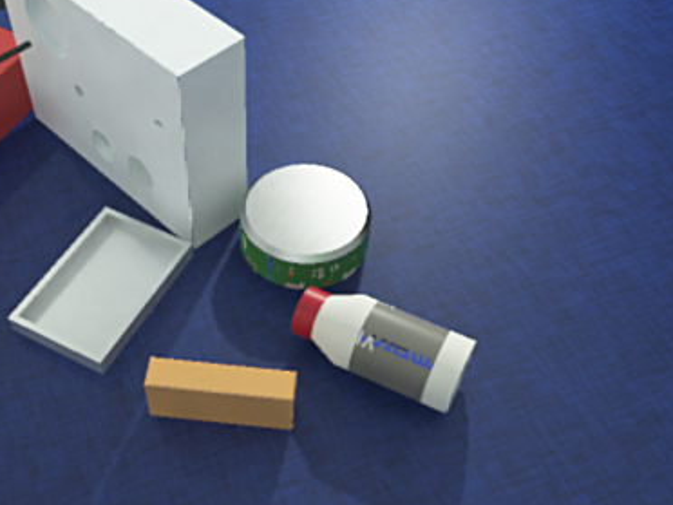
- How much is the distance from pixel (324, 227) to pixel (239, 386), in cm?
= 13
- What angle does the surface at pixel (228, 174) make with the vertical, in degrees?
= 0
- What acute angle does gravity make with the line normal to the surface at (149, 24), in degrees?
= 0
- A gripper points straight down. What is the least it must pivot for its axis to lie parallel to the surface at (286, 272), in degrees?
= 0
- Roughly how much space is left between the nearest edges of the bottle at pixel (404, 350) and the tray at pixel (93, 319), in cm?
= 9
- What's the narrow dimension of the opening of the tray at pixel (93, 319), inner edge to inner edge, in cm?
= 6
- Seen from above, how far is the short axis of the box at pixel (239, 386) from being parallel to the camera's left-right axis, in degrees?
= 89
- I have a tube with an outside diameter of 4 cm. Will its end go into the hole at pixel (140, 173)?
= nope
